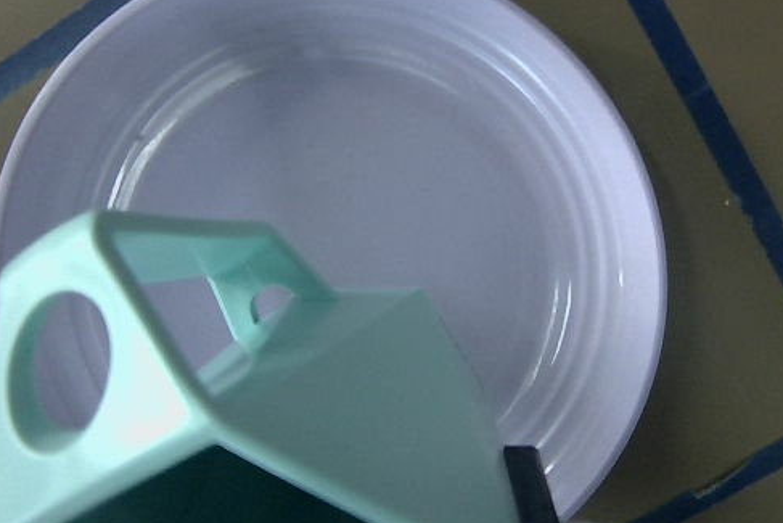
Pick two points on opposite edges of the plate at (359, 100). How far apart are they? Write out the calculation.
True span ≈ 18.8 cm
Edges: (49, 82), (663, 298)
Span in pixels = √((663 − 49)² + (298 − 82)²) = 651 px
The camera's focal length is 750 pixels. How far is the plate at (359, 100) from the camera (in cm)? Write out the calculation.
Distance = focal length × true span / span in pixels = 750 × 18.8 / 651 = 21.7 cm
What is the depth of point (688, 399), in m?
0.25
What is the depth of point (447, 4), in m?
0.21
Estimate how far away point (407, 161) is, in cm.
23.6
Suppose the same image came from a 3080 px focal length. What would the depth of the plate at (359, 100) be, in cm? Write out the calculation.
Distance = focal length × true span / span in pixels = 3080 × 18.8 / 651 = 88.9 cm
